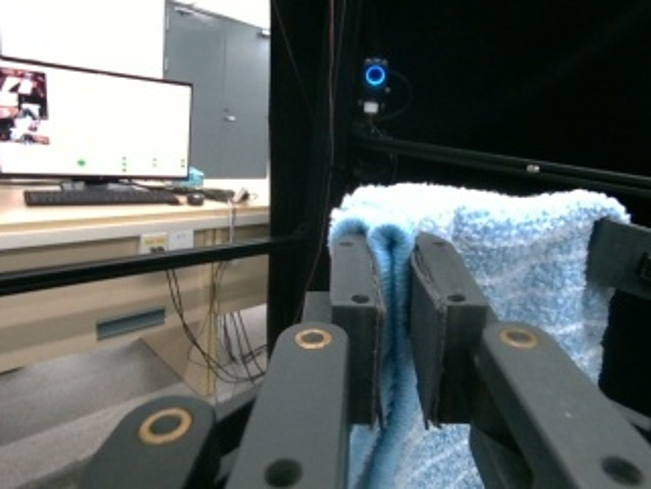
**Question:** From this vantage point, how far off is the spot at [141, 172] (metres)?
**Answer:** 1.617

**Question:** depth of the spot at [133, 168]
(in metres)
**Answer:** 1.599

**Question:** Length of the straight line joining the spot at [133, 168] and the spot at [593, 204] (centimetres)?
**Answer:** 166.0

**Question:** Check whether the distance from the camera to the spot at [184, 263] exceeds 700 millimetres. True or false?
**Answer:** true

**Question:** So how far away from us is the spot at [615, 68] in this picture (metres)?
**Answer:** 0.899

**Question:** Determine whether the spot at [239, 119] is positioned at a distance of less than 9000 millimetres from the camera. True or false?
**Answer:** true

